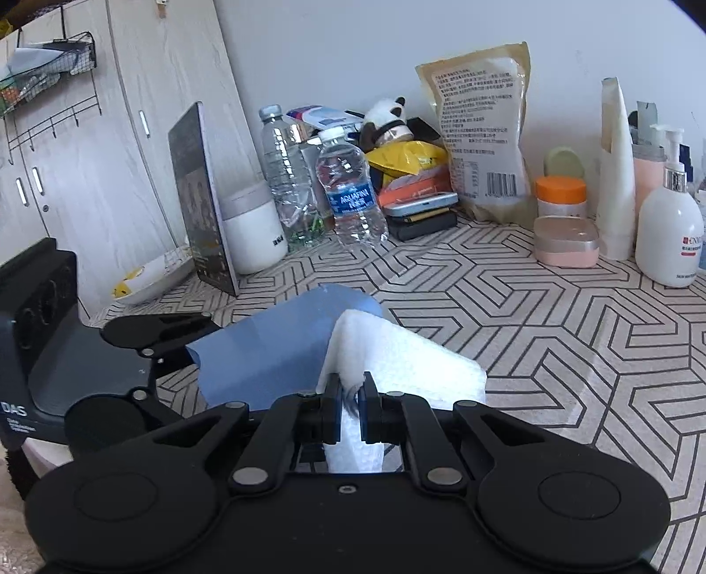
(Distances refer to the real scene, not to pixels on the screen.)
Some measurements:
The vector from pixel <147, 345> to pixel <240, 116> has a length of 40.6 inches.
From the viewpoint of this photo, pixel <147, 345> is 6.7 inches away.
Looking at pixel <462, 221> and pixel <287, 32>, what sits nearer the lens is pixel <462, 221>.
